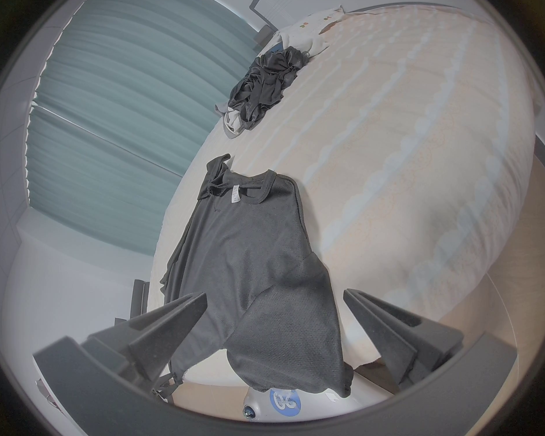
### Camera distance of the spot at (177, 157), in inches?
54.9 inches

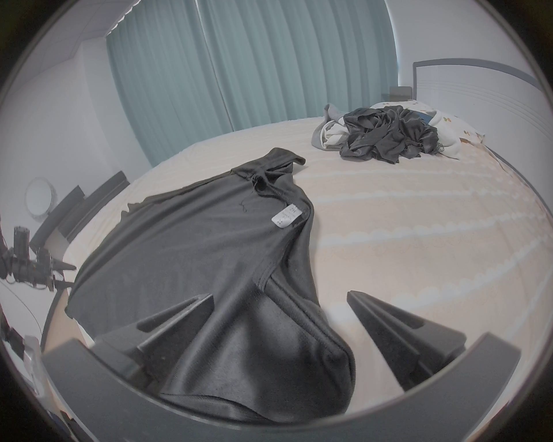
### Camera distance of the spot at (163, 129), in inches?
57.7 inches

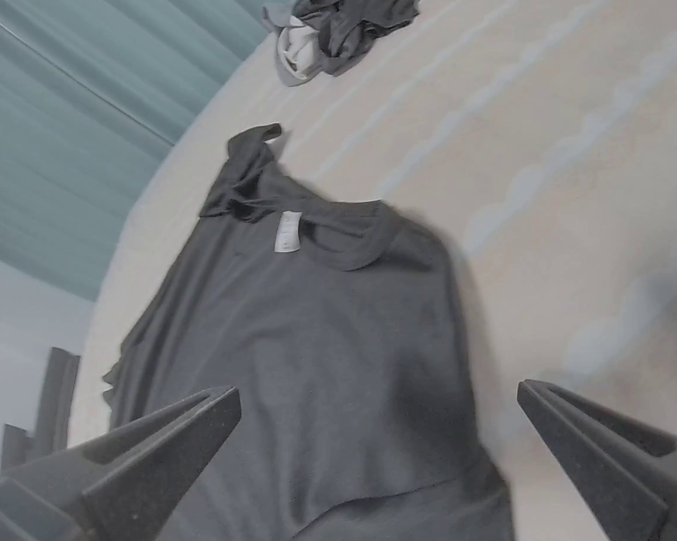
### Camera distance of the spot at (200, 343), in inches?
11.4 inches

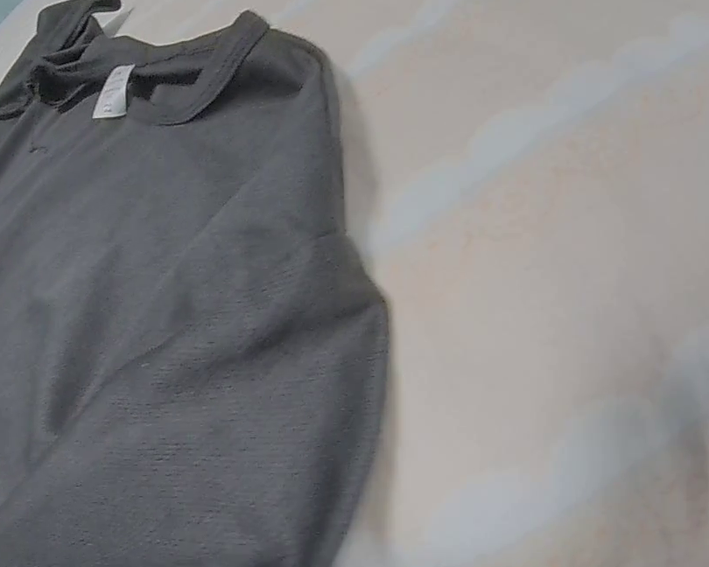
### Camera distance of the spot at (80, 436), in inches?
4.3 inches

